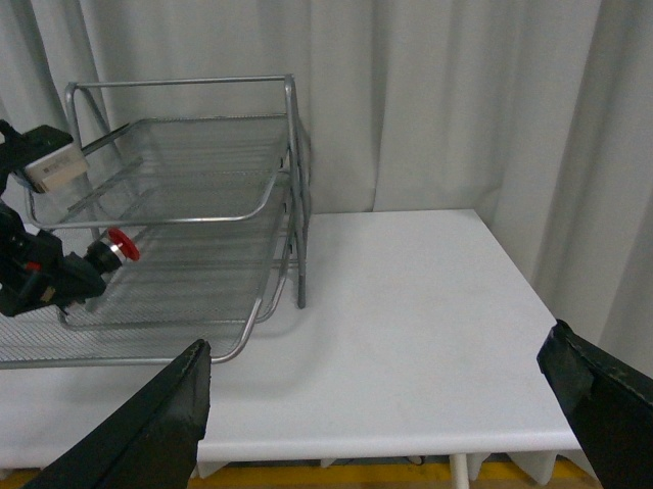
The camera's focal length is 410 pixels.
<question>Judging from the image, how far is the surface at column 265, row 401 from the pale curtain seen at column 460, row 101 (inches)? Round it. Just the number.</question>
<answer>21</answer>
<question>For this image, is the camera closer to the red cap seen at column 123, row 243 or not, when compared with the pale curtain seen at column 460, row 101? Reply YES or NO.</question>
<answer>YES.</answer>
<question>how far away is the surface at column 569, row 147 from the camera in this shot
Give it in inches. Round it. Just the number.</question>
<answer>26</answer>
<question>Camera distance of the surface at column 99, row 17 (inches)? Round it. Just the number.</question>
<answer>22</answer>
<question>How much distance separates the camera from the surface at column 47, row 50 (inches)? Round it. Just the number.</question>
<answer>23</answer>
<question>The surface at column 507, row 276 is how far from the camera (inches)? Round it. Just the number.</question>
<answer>23</answer>
